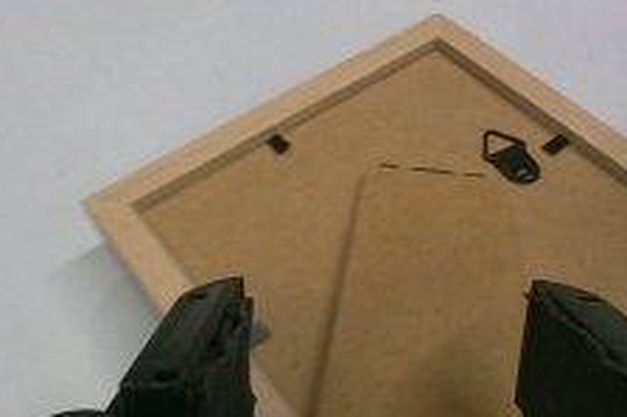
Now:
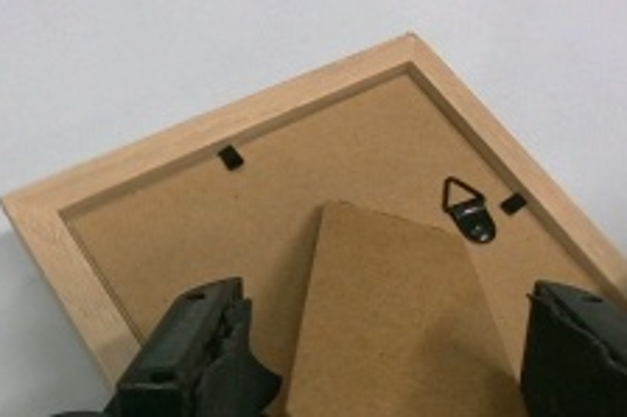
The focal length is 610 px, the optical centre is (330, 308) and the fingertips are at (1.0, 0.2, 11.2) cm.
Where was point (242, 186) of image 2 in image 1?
[290, 165]
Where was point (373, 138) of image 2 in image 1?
[410, 108]
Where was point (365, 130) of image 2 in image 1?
[401, 103]
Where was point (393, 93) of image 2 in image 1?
[425, 68]
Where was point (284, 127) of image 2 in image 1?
[325, 111]
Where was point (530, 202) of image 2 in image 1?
[573, 140]
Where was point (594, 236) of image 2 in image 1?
out of view
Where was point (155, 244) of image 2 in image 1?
[216, 223]
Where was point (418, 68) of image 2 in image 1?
[446, 42]
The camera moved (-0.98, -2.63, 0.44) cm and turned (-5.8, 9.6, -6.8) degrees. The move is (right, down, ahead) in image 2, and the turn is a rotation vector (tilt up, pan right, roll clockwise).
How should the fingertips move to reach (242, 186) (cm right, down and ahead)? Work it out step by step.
In image 1: (290, 165)
Lens distortion: small
With the camera's turn undone = (290, 165) rotated by (5.8, -9.6, 6.8) degrees = (205, 84)
Shift in y = 84 - 186 = -102 px
Pixels from centre = 84 - 308 = -224 px
Depth = (focal length * move down - pixels from centre * move ahead) / shift = (610 * (-2.63) - (-224) * 0.44) / (-102) = (-1604.3 - (-98.56)) / (-102) = -1505.74 / (-102) = 14.8 cm
Right of the camera = (x - centre x) * depth / focal length = (242 - 330) * 14.8 / 610 = -2.1 cm
Down from the camera = (y - centre y) * depth / focal length = (186 - 308) * 14.8 / 610 = -3.0 cm
Offset = (right, down, depth) - fingertips = (-2.1, -3.0, 14.8) - (1.0, 0.2, 11.2) = (-3.1, -3.2, 3.6) cm
Would closing now pinch that exact spot? no
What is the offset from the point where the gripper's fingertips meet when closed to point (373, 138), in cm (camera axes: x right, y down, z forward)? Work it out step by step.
In image 1: (410, 108)
Lens distortion: small
With the camera's turn undone = (410, 108) rotated by (5.8, -9.6, 6.8) degrees = (336, 45)
Shift in y = 45 - 138 = -93 px
Pixels from centre = 45 - 308 = -263 px
Depth = (focal length * move down - pixels from centre * move ahead) / shift = (610 * (-2.63) - (-263) * 0.44) / (-93) = (-1604.3 - (-115.72)) / (-93) = -1488.58 / (-93) = 16.0 cm
Right of the camera = (x - centre x) * depth / focal length = (373 - 330) * 16.0 / 610 = 1.1 cm
Down from the camera = (y - centre y) * depth / focal length = (138 - 308) * 16.0 / 610 = -4.5 cm
Offset = (right, down, depth) - fingertips = (1.1, -4.5, 16.0) - (1.0, 0.2, 11.2) = (0.1, -4.7, 4.8) cm
Would closing now pinch that exact spot? no
